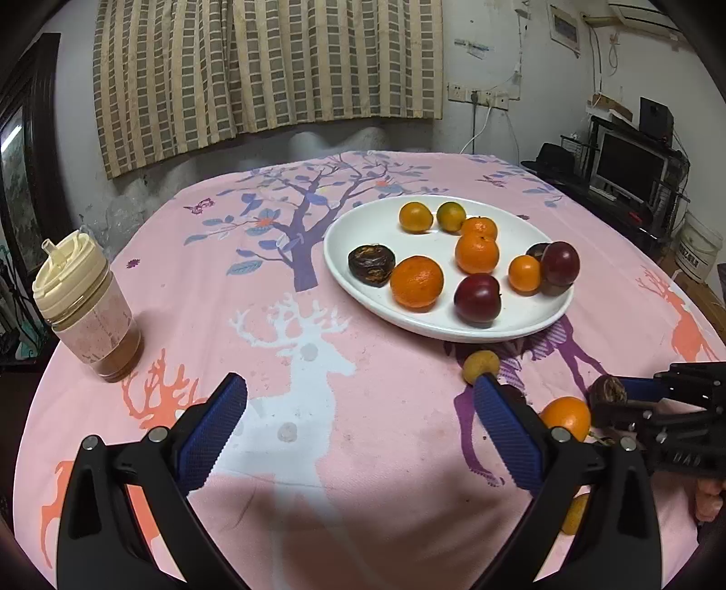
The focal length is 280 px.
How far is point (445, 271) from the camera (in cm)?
27.3
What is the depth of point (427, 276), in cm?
21.2
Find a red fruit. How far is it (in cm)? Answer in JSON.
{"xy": [477, 300], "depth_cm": 19.3}
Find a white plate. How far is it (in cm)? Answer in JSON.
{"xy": [371, 222], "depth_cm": 33.3}
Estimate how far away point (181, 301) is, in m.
0.254
